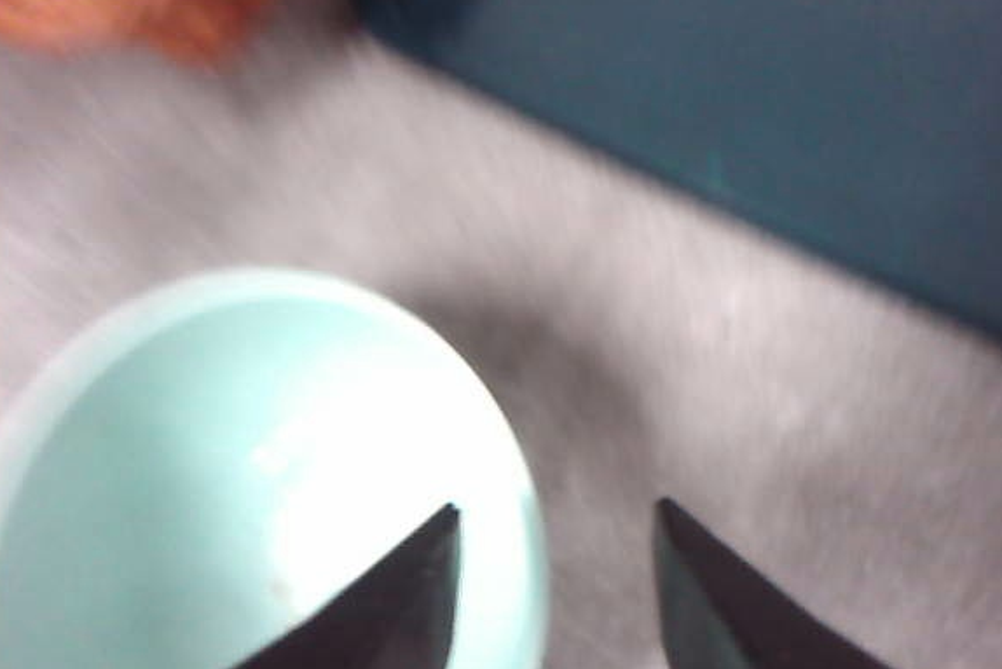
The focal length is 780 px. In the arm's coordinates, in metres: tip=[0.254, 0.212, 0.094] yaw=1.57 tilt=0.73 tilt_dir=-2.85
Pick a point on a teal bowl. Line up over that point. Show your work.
Teal bowl: at (208, 514)
Spot straight below the gripper: (628, 555)
Error right in the picture ≈ -0.104 m
Error up in the picture ≈ 0.009 m
Picture right, in the arm's axes = (cos(yaw), sin(yaw)) = (cos(1.57), sin(1.57)) = (0.001, 1.000)
Picture up, in the arm's axes = (-sin(yaw), cos(yaw)) = (-1.000, 0.001)
Move = error right × picture right + error up × picture up = -0.104 × (0.001, 1.000) + 0.009 × (-1.000, 0.001) = (-0.009, -0.104) m
Target = tip + move = (0.254, 0.212) + (-0.009, -0.104) = (0.245, 0.108) m
Length of the move = √((-0.009)² + (-0.104)²) = 0.104 m
Already lined up (within 0.02 m)? 0.104 ≥ 0.02, so no
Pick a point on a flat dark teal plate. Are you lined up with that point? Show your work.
Flat dark teal plate: at (821, 112)
Spot straight below the gripper: (628, 555)
Error right in the picture ≈ 0.053 m
Error up in the picture ≈ 0.109 m
Picture right, in the arm's axes = (cos(yaw), sin(yaw)) = (cos(1.57), sin(1.57)) = (0.001, 1.000)
Picture up, in the arm's axes = (-sin(yaw), cos(yaw)) = (-1.000, 0.001)
Move = error right × picture right + error up × picture up = 0.053 × (0.001, 1.000) + 0.109 × (-1.000, 0.001) = (-0.109, 0.053) m
Target = tip + move = (0.254, 0.212) + (-0.109, 0.053) = (0.145, 0.265) m
Length of the move = √((-0.109)² + 0.053²) = 0.121 m
Lined up (within 0.02 m)? 0.121 ≥ 0.02, so no
